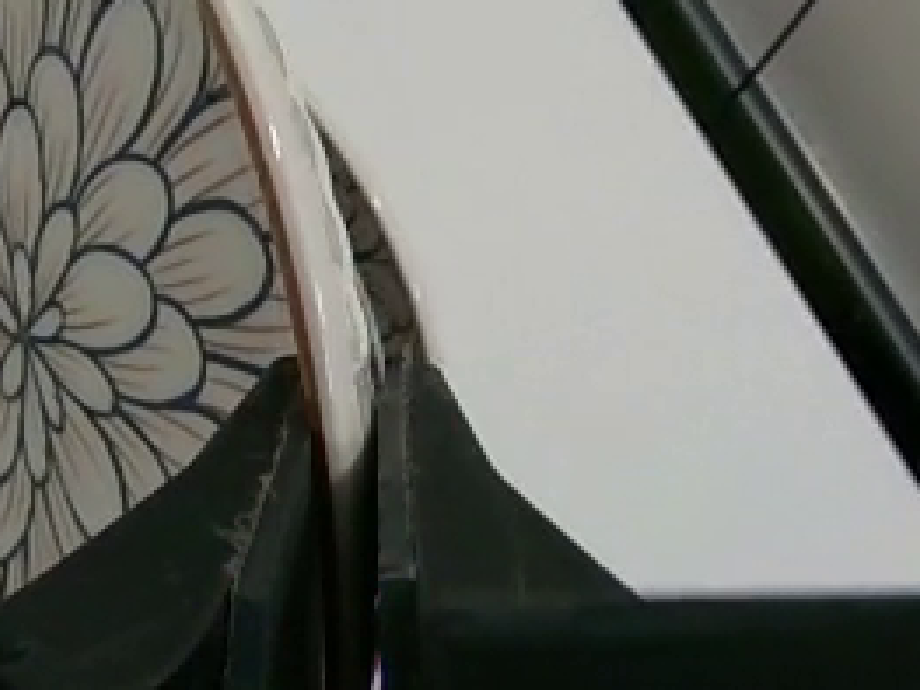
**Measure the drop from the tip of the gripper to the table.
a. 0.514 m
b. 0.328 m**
b

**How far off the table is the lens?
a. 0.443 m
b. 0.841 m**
a

